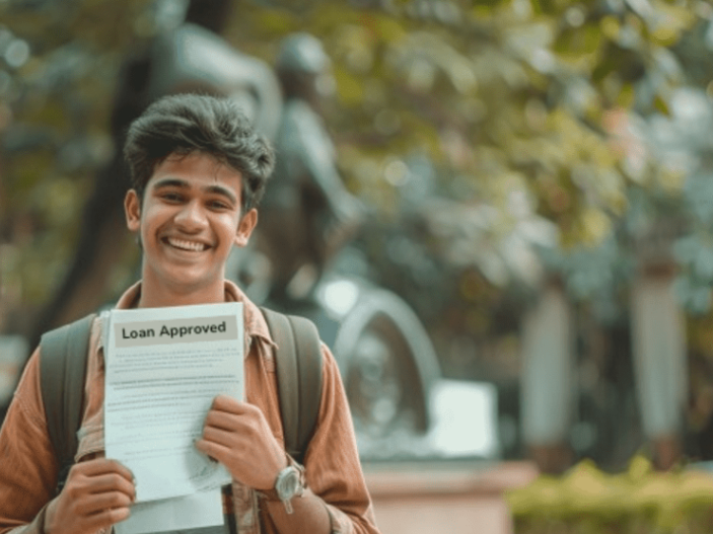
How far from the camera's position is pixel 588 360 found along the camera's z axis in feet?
130

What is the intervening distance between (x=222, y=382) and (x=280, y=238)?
24.5 ft

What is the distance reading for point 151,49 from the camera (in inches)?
359

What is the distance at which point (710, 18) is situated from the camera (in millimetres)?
7326

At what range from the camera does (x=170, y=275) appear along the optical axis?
2802 mm

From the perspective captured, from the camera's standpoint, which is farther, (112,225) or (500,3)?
(112,225)

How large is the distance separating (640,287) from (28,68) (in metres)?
17.1

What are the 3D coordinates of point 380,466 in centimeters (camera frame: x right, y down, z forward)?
(13, 109, 963)

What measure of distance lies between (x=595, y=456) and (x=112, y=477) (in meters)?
36.6

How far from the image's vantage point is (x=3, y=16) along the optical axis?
1514 cm

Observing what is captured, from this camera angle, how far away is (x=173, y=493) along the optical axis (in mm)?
2598

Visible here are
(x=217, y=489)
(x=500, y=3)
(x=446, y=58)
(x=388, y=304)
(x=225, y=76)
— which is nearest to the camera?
(x=217, y=489)

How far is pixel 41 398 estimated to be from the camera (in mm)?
2768

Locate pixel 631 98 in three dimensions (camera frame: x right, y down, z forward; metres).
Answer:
(1.22, -0.75, 7.88)

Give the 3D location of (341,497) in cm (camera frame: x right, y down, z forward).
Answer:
(-2, 37, 280)

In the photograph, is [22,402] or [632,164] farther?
[632,164]

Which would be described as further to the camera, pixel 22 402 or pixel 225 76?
pixel 225 76

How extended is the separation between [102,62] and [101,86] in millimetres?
236

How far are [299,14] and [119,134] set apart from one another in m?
5.61

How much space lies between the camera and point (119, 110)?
9311mm

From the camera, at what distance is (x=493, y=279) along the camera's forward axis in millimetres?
22533

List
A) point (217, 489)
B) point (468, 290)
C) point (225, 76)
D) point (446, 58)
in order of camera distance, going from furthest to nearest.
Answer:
point (468, 290) → point (446, 58) → point (225, 76) → point (217, 489)

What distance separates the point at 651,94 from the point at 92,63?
25.9 feet
